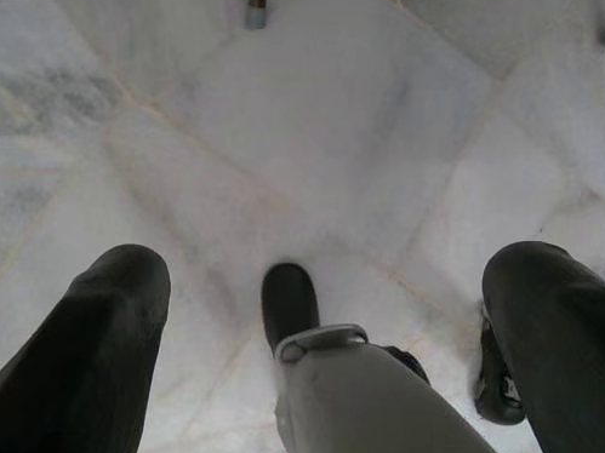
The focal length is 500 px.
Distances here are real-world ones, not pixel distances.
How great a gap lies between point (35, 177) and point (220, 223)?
223 mm

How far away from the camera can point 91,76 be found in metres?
0.580

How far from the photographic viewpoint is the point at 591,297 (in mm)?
77

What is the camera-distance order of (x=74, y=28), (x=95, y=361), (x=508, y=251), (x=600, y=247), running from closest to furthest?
(x=95, y=361) → (x=508, y=251) → (x=74, y=28) → (x=600, y=247)

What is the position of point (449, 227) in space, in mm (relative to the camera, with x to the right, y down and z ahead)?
(183, 1, 620)

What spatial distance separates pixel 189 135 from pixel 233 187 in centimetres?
8.0

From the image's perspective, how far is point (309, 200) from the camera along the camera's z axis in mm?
604

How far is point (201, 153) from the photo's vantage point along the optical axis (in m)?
0.591

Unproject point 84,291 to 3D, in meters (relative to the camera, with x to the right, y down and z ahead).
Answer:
(-0.035, 0.011, 0.079)

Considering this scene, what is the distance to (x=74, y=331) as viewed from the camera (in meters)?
0.069

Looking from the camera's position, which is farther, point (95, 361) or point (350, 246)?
point (350, 246)

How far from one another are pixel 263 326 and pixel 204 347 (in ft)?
0.250

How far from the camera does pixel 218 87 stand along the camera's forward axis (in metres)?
0.591

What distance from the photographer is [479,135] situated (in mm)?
622

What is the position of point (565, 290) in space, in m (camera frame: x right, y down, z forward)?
(0.043, 0.010, 0.081)

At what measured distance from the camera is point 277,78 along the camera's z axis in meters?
0.596

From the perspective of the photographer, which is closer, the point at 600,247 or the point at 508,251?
the point at 508,251

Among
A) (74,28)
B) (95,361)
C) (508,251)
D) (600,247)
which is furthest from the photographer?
(600,247)

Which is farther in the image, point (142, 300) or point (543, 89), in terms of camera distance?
point (543, 89)

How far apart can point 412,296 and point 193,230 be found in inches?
11.10

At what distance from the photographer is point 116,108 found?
0.583 metres

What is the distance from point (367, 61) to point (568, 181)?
0.973 ft

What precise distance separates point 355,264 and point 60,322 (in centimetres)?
55.0
